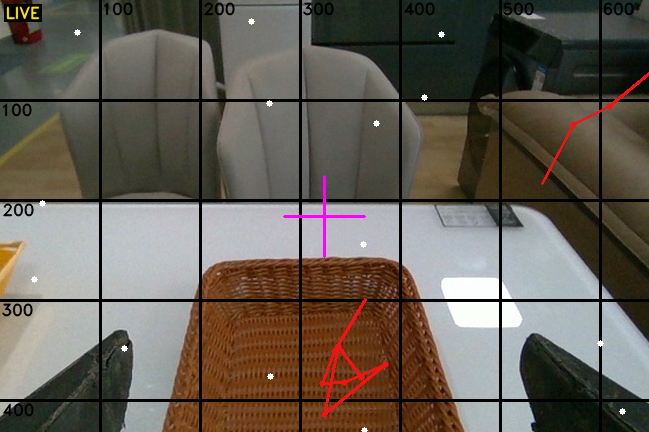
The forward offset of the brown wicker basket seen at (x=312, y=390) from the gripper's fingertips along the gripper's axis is 10.4in.
